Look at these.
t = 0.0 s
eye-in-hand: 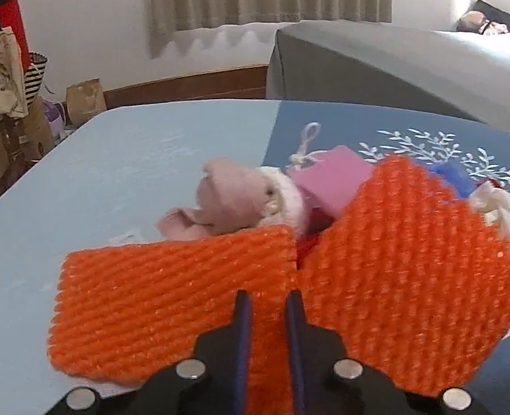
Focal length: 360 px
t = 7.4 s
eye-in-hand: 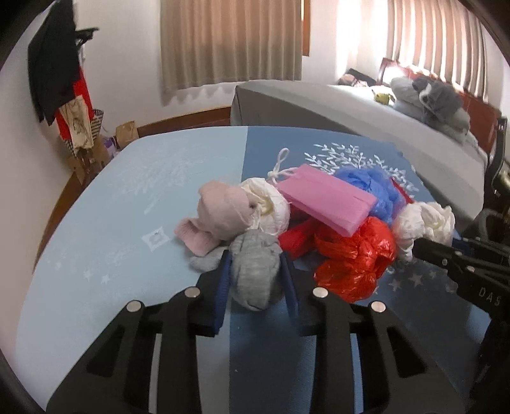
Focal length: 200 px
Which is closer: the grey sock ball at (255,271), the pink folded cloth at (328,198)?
grey sock ball

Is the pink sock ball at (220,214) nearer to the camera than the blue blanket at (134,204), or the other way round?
pink sock ball

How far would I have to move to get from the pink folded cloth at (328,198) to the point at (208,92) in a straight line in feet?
6.7

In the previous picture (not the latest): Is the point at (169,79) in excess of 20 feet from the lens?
No.

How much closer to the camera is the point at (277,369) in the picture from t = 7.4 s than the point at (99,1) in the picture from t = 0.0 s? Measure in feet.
4.9

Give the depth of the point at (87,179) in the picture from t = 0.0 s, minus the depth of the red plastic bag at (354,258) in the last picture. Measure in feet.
0.7

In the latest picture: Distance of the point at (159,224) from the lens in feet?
0.6

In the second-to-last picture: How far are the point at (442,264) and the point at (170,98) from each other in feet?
6.9

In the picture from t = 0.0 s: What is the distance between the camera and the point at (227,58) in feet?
6.6

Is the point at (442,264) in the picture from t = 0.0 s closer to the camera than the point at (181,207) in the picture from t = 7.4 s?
Yes.

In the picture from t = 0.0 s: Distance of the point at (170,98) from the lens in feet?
6.7

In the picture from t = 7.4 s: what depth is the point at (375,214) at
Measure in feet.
0.5

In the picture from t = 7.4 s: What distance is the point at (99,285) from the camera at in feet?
0.4

